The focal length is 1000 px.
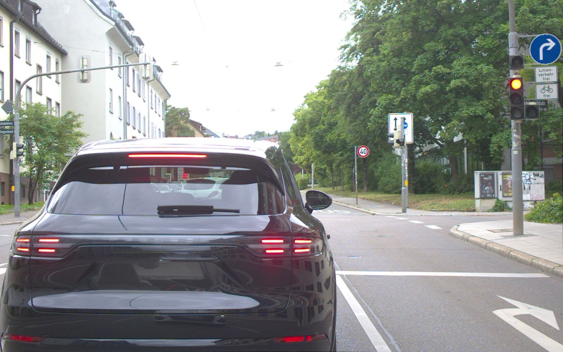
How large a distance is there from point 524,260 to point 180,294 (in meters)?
11.8

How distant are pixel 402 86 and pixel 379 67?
135 inches

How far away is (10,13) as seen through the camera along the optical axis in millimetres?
52879

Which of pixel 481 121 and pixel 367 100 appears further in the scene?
pixel 367 100

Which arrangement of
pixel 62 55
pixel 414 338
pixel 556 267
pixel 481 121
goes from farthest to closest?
pixel 62 55
pixel 481 121
pixel 556 267
pixel 414 338

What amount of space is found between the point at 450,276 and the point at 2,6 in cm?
4180

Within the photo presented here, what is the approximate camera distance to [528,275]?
1424 cm

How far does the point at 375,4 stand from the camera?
46.6 m

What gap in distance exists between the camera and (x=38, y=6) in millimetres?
63340

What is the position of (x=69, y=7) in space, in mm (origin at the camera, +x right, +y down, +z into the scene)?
(-14392, -11200, 68649)

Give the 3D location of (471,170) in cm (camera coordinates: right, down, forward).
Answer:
(985, -12, 5165)

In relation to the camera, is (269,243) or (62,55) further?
(62,55)

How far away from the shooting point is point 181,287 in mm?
5280

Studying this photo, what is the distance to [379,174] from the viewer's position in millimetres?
76167

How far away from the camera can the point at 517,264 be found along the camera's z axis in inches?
625

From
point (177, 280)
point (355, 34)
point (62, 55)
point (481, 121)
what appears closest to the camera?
point (177, 280)

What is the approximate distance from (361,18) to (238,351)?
50.4 meters

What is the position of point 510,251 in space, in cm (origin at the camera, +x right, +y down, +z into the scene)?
(390, 133, 1703)

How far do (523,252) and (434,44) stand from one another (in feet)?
91.8

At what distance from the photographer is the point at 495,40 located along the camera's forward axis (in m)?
41.5

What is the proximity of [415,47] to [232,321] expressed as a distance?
3919 centimetres

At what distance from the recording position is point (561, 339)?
897 centimetres

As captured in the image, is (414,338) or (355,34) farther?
(355,34)
